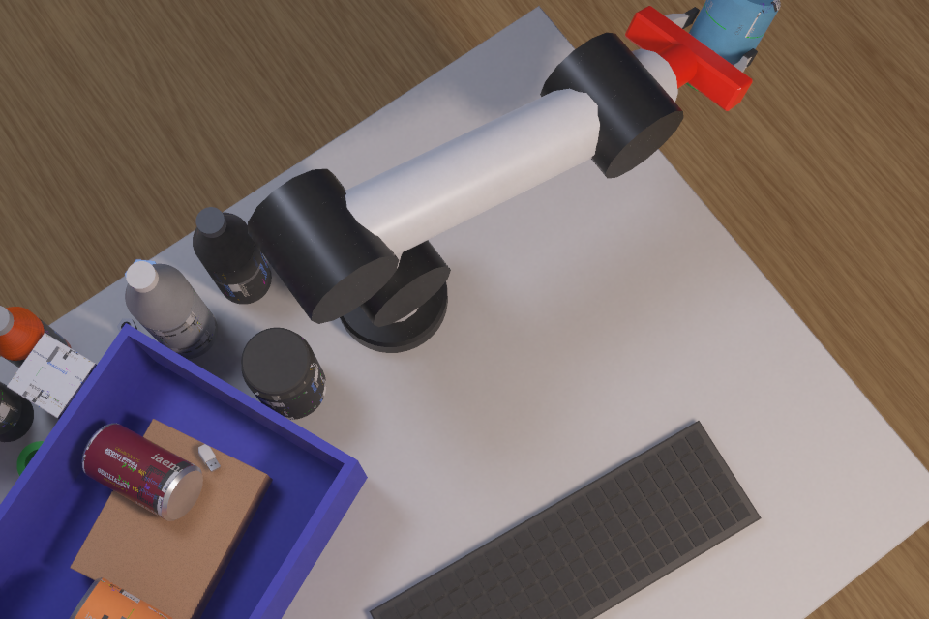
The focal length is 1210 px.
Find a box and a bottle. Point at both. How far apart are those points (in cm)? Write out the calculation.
Box: pixel (181, 545), depth ≈ 132.9 cm
Bottle: pixel (169, 309), depth ≈ 128.5 cm
Difference across the image ≈ 26.1 cm
Depth difference = 132.9 - 128.5 = 4.4 cm
Straight-line distance = √(difference across the image² + depth difference²) = √(26.1² + 4.4²) = 26.5 cm
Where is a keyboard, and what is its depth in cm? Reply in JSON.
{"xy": [593, 542], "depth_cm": 135.8}
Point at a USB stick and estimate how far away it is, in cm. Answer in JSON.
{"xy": [208, 457], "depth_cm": 134.5}
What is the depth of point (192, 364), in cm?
131.2
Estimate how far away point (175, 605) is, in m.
1.311
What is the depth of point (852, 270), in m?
2.270
